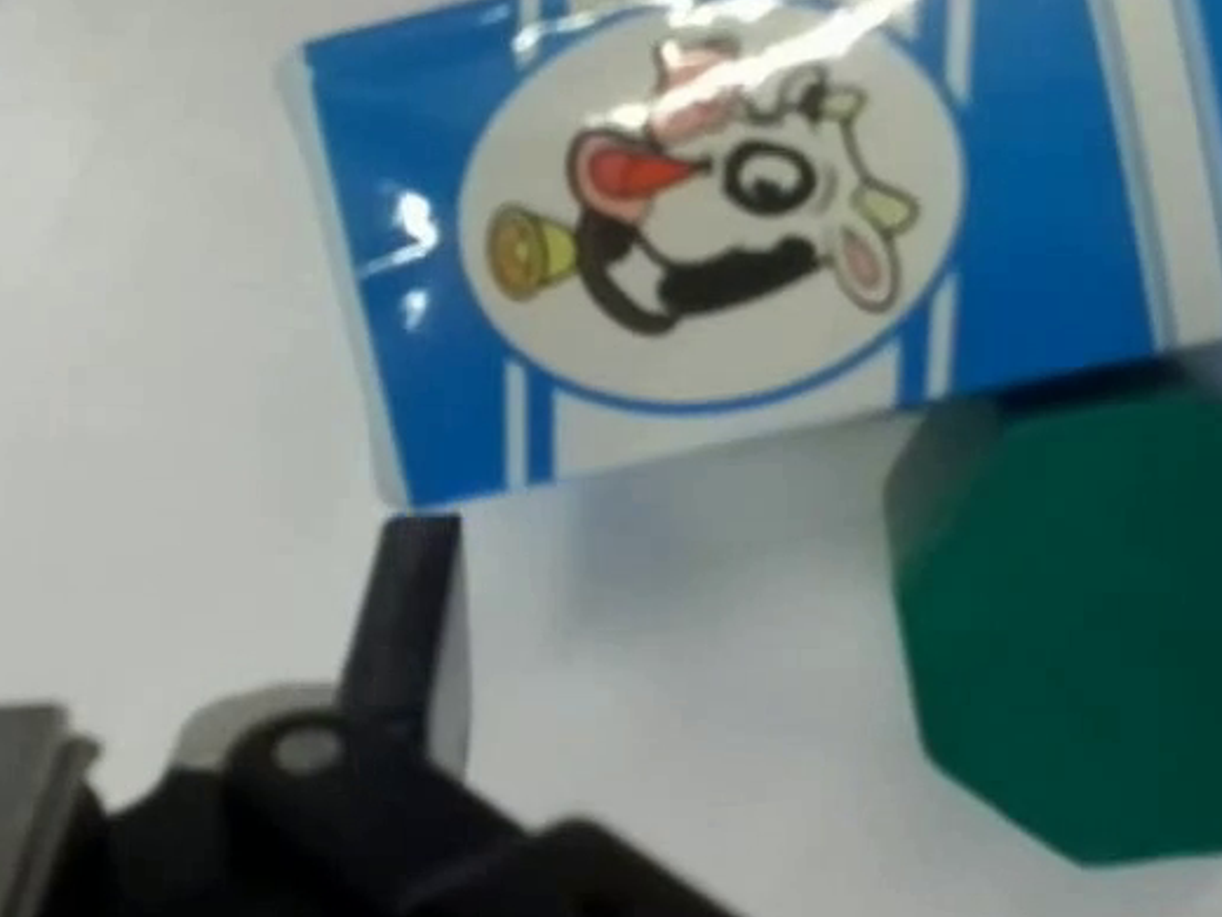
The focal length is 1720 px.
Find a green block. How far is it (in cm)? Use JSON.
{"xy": [1150, 605], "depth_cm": 13.4}
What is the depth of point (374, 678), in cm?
12.7
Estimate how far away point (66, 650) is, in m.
0.193
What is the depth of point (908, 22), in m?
0.129
